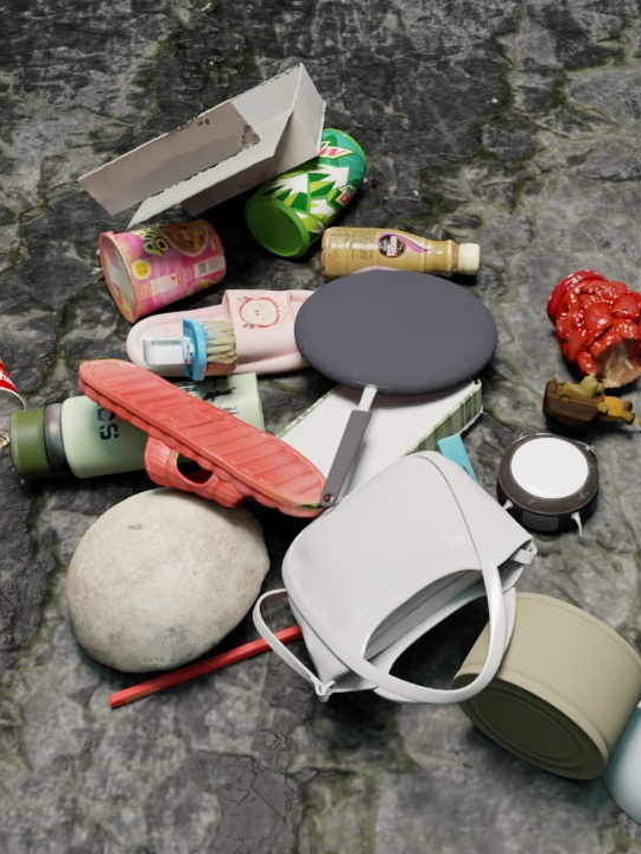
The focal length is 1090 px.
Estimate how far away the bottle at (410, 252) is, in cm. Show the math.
Edge pixels: (321, 253), (480, 249)
Real size across the view ≈ 16.9 cm
Size in pixels = √((480 - 321)² + (253 - 249)²) = 159 px
Depth = focal length × real size / size in pixels = 1090 × 16.9 / 159 = 115.9 cm
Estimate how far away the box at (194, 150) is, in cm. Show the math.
Edge pixels: (107, 212), (324, 100)
Real size across the view ≈ 25.5 cm
Size in pixels = √((324 - 107)² + (212 - 100)²) = 244 px
Depth = focal length × real size / size in pixels = 1090 × 25.5 / 244 = 113.9 cm
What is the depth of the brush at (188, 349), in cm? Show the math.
Edge pixels: (142, 349), (236, 349)
Real size across the view ≈ 8.5 cm
Size in pixels = 236 - 142 = 94 px
Depth = focal length × real size / size in pixels = 1090 × 8.5 / 94 = 98.6 cm
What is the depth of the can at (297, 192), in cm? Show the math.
Edge pixels: (259, 243), (359, 144)
Real size across the view ≈ 15.7 cm
Size in pixels = √((359 - 259)² + (243 - 144)²) = 141 px
Depth = focal length × real size / size in pixels = 1090 × 15.7 / 141 = 121.4 cm
